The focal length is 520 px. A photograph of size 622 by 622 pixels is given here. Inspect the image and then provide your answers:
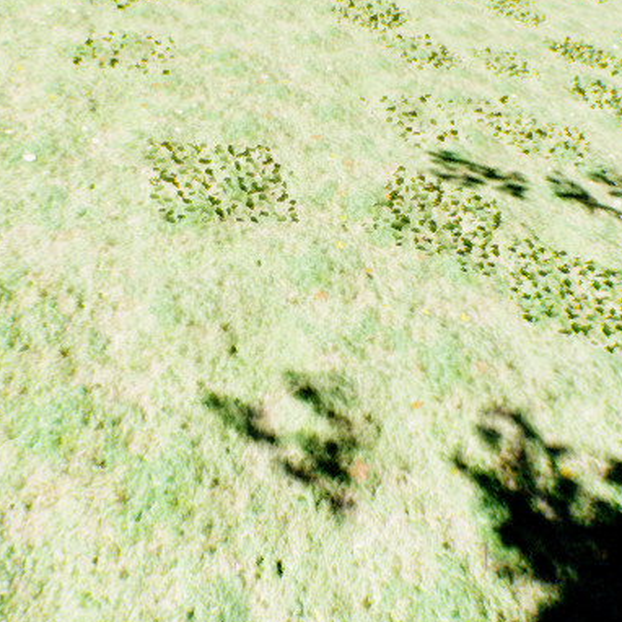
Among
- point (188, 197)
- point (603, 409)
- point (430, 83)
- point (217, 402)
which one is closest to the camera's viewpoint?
point (217, 402)

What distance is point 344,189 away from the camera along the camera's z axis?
20.1 ft

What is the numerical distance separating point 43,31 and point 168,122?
10.1ft

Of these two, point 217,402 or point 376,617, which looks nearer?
point 376,617

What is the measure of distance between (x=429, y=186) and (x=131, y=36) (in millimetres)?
5377

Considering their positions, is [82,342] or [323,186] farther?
[323,186]

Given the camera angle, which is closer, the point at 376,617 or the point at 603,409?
the point at 376,617

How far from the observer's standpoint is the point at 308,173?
6207mm

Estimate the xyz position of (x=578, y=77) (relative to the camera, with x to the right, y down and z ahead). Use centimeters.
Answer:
(562, -493, 1042)

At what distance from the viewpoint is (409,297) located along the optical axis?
514cm

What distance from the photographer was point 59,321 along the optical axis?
4.18 meters

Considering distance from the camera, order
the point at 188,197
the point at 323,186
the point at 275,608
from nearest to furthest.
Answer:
the point at 275,608 < the point at 188,197 < the point at 323,186

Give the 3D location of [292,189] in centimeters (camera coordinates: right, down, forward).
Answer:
(-22, -144, 593)

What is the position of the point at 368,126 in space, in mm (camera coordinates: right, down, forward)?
(840, -2712, 7294)

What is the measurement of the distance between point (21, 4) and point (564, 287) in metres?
9.12

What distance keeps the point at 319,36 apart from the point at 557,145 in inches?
186

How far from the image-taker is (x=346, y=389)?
4305 millimetres

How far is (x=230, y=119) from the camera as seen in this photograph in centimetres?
669

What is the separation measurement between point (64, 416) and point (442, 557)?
269 cm

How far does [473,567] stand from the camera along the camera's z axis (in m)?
3.63

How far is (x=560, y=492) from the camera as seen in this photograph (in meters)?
4.10

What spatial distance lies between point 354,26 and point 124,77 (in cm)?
533

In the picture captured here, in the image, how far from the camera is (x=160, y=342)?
4244 mm
